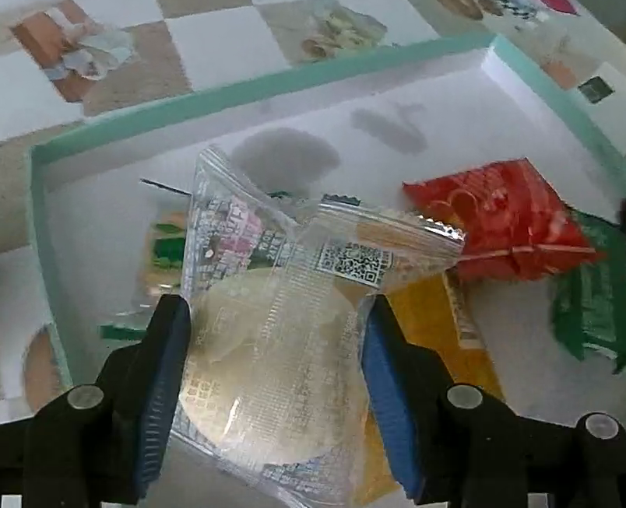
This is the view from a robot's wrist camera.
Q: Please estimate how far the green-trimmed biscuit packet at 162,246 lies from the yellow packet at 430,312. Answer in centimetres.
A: 9.7
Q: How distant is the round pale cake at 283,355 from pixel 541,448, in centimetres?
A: 6.0
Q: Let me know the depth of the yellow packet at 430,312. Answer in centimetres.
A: 15.5
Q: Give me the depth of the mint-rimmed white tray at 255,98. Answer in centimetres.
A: 22.1
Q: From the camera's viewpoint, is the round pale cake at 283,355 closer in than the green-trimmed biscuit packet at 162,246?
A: Yes
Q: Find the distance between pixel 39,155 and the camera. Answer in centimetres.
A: 17.4
